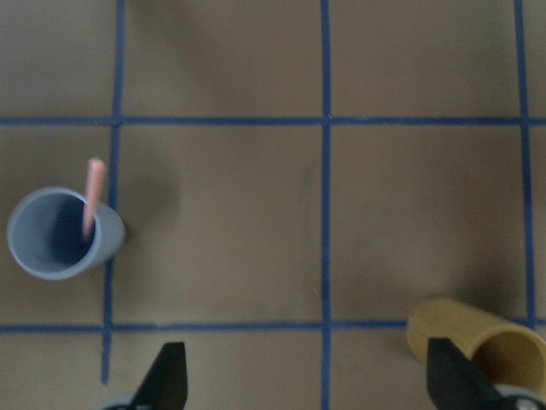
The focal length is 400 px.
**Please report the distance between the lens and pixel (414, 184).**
approx. 45.7 centimeters

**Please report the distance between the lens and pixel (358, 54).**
approx. 45.8 centimeters

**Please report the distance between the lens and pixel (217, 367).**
approx. 44.7 centimeters

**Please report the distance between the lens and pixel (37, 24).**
approx. 44.8 centimeters

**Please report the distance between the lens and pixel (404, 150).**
approx. 45.7 centimeters

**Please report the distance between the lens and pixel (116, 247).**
approx. 42.9 centimeters

